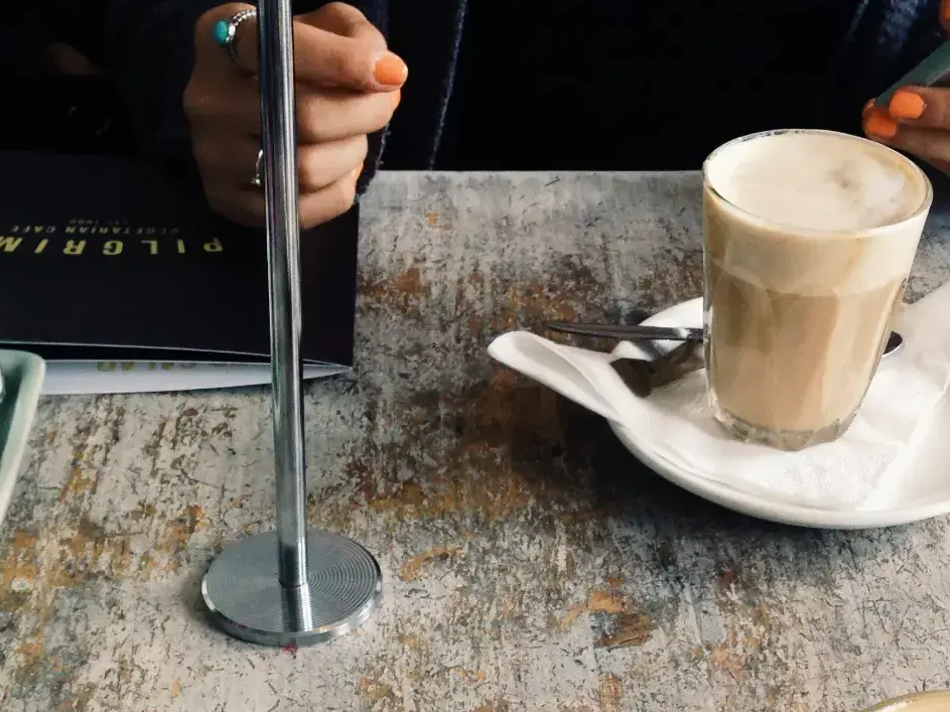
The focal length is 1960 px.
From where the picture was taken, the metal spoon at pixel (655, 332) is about 69 cm away.
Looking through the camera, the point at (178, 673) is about 57 cm away.
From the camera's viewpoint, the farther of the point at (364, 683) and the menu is the menu.
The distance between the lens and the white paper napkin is 64 cm.
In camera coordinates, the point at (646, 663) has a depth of 57 cm.
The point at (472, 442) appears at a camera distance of 66 cm.
